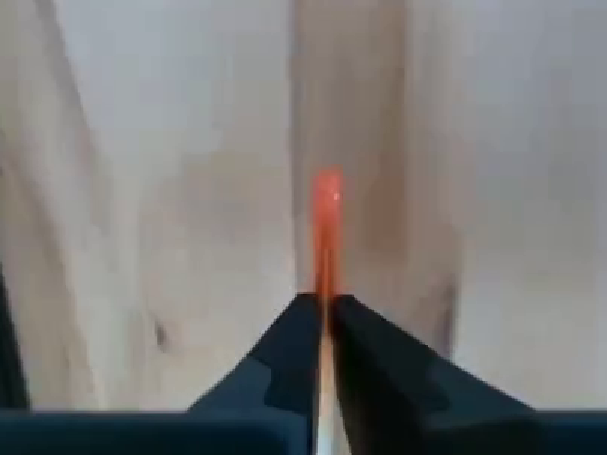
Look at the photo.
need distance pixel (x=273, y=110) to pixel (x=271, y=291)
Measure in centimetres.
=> 5.1 centimeters.
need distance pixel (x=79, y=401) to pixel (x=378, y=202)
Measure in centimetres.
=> 12.2 centimeters.
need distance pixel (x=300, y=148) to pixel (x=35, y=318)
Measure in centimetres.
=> 10.4 centimeters.
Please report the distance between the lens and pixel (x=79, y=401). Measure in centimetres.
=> 16.2 centimeters.
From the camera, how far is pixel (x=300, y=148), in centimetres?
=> 12.8 centimeters.
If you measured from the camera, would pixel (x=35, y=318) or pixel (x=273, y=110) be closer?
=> Pixel (x=273, y=110).
